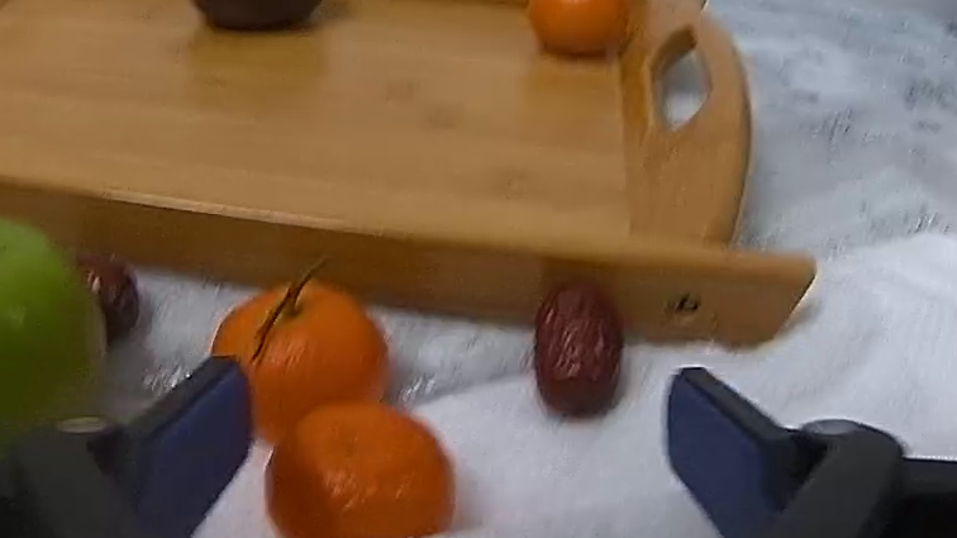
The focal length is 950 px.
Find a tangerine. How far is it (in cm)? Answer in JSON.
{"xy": [360, 476], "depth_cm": 16.3}
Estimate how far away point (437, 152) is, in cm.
30.7
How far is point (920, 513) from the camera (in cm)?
8.2
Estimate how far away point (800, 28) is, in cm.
53.2
